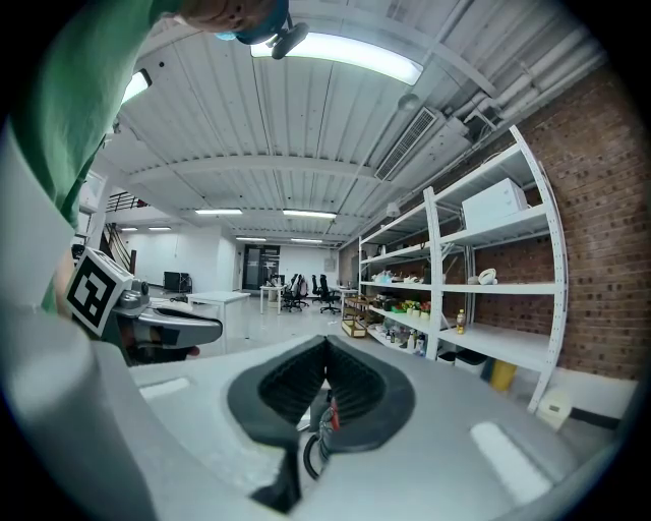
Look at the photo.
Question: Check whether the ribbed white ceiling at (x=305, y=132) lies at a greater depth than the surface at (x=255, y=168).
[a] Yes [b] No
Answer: [b] No

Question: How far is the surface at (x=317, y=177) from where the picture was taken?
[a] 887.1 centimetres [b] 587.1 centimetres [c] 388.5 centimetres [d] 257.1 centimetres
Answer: [d] 257.1 centimetres

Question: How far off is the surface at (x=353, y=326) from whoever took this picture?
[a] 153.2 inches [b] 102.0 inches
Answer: [b] 102.0 inches

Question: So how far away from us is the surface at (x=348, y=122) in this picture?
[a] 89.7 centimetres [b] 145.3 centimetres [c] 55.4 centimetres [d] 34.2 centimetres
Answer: [b] 145.3 centimetres

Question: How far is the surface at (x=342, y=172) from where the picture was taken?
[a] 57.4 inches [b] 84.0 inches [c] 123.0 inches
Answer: [b] 84.0 inches

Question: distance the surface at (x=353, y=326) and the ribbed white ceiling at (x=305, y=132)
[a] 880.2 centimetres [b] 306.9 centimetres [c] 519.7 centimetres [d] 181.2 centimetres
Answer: [b] 306.9 centimetres

